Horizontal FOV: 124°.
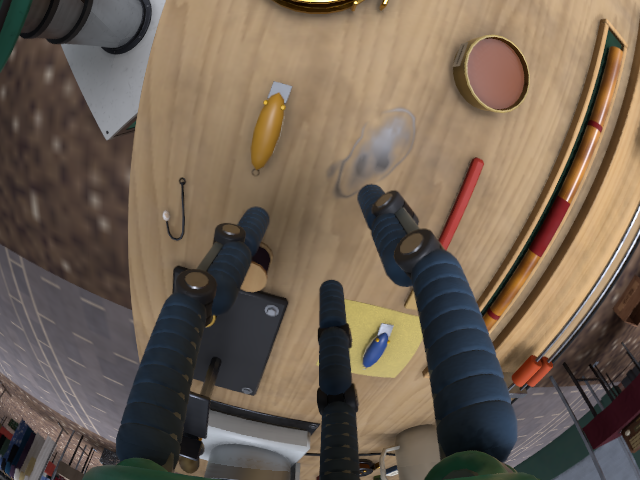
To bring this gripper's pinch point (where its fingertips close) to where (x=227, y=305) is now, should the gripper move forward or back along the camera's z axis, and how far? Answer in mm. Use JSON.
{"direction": "back", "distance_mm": 65}

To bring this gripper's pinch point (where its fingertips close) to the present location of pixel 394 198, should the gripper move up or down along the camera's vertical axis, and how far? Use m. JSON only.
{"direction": "up", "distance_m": 0.021}

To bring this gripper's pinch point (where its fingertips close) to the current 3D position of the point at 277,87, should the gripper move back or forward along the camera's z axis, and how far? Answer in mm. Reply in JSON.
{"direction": "forward", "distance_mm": 46}

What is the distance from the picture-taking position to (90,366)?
68.94 inches

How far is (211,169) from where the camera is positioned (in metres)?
0.249

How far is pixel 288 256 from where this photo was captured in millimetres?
290

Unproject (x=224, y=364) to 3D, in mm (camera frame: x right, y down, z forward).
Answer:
(-127, 165, 355)

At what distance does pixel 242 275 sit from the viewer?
0.382ft

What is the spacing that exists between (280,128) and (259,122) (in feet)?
0.058

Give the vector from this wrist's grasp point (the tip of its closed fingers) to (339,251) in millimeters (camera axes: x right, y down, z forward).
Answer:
(19, 7, 120)

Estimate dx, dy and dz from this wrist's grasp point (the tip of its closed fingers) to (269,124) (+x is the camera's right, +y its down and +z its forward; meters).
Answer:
(-0.039, -0.094, 0.049)

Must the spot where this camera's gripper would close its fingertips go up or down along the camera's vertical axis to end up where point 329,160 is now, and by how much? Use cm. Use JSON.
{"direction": "up", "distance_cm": 7.2}

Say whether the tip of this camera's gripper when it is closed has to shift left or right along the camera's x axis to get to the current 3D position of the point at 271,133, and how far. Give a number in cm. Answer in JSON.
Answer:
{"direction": "left", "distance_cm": 3.8}

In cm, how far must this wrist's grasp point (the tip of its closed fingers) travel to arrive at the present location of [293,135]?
11.7

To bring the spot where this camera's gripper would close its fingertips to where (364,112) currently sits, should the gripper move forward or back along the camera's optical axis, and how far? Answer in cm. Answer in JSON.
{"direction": "forward", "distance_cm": 6.0}

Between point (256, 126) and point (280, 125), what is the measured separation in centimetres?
1.9

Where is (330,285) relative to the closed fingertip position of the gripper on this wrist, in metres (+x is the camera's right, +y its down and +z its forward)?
(0.007, 0.025, 0.018)

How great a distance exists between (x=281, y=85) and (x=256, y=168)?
0.236ft

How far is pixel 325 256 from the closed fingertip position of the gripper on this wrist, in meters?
0.124

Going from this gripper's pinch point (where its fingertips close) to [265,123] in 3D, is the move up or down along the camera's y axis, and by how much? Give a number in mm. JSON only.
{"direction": "up", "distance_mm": 94}
